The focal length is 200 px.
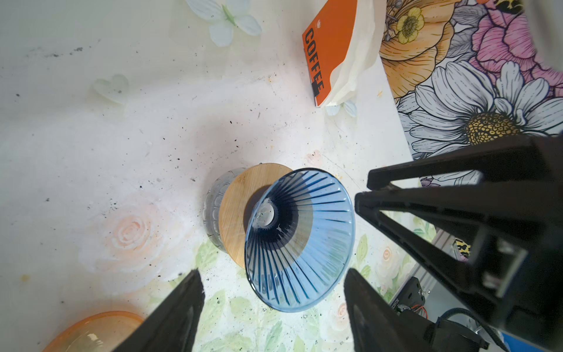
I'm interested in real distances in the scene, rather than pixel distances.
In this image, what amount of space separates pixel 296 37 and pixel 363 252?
1.336ft

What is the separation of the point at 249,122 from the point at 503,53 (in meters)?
0.488

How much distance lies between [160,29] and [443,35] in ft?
1.779

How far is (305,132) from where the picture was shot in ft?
1.158

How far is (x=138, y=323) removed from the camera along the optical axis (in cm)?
22.2

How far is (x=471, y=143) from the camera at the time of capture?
458 mm

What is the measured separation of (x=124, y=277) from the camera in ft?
0.740

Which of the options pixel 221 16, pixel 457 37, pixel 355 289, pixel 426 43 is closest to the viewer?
pixel 355 289

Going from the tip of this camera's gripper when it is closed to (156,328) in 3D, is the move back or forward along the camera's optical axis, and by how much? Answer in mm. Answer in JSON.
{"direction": "back", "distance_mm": 33}

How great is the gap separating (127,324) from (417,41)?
27.72 inches

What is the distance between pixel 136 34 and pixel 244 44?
0.468ft

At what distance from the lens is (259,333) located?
29.2 centimetres

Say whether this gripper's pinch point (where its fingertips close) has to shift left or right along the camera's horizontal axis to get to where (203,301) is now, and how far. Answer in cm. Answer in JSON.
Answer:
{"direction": "left", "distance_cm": 3.4}

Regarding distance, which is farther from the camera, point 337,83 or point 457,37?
point 457,37

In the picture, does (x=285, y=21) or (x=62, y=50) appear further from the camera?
(x=285, y=21)

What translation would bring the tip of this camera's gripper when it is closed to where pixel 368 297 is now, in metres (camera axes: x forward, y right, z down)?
(-0.019, 0.037, -0.005)

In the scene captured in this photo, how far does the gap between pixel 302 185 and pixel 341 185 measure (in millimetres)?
32

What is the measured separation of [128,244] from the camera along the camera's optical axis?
229 mm

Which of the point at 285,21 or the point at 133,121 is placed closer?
the point at 133,121

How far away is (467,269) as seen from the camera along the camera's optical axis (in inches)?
4.00

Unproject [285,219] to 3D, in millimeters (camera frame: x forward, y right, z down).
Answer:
(209, 11, 49)

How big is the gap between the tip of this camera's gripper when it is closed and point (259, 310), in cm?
24.9

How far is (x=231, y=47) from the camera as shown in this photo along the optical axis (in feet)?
0.983

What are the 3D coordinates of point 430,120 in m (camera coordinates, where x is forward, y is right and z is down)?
(0.504, 0.399, -0.116)

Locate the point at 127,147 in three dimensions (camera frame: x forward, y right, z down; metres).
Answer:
(0.234, -0.174, -0.024)

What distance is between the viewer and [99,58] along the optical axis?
0.743ft

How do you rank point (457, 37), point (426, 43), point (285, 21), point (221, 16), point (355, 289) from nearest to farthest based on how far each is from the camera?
point (355, 289), point (221, 16), point (285, 21), point (457, 37), point (426, 43)
